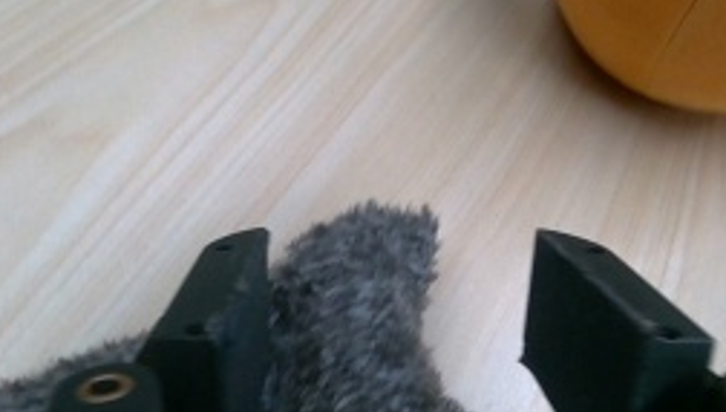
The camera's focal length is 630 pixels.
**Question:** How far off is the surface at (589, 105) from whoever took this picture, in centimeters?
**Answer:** It's 21.8 cm away.

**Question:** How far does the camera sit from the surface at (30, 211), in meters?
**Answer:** It's about 0.155 m away.

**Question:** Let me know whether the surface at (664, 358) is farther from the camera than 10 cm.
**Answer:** No

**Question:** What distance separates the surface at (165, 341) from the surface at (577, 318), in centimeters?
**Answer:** Somewhere around 5.5 cm.

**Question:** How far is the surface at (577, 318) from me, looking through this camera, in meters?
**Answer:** About 0.087 m from the camera.

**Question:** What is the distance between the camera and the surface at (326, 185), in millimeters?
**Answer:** I'd say 178 mm.

